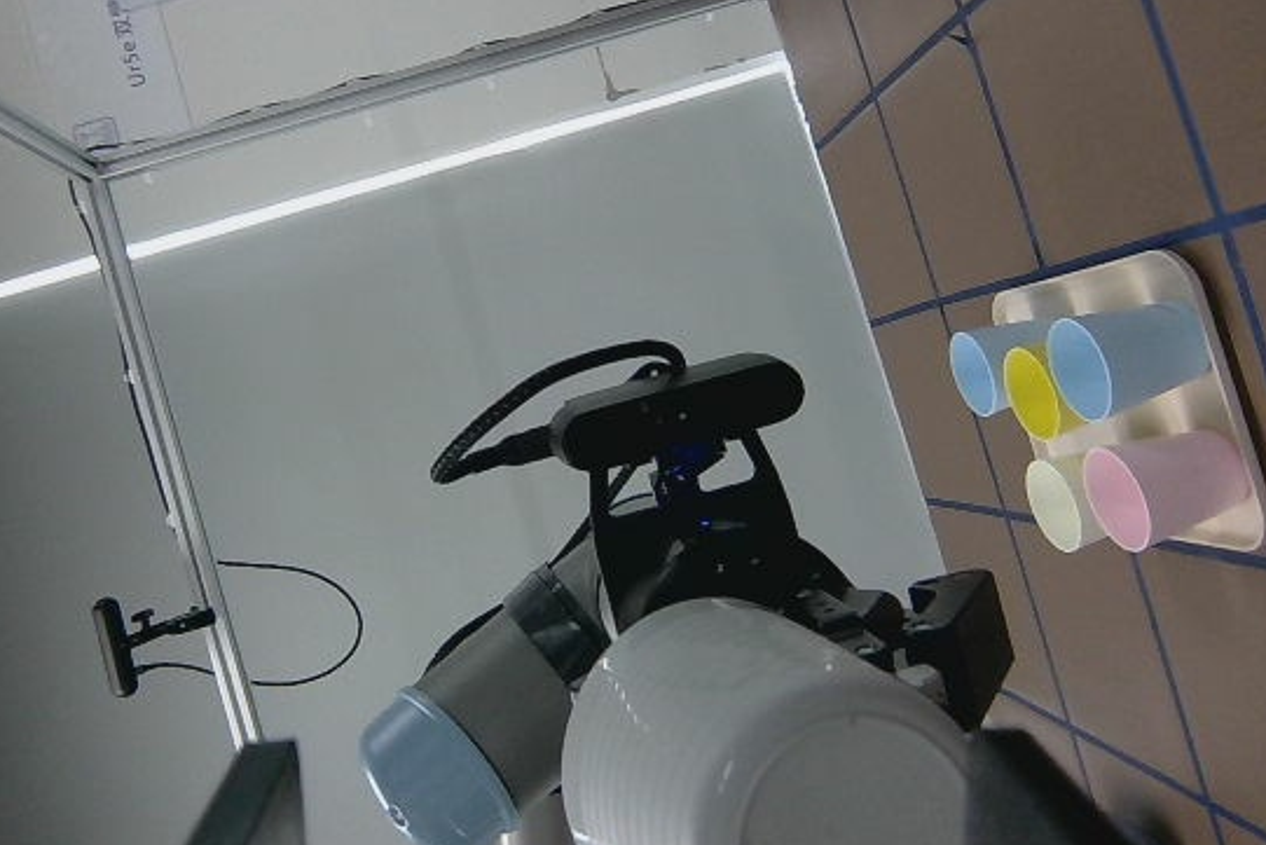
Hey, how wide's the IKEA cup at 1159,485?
Roughly 2.6 in.
